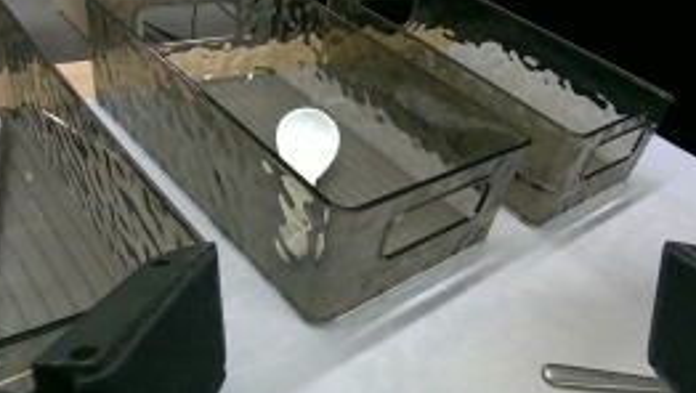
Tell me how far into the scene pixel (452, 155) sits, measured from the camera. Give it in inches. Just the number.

15.1

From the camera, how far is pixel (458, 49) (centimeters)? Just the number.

59.0

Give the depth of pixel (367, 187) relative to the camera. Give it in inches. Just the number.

15.6

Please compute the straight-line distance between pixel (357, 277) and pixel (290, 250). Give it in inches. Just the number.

1.4

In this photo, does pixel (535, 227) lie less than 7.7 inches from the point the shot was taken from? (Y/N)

N

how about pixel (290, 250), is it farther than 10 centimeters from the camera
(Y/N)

Y

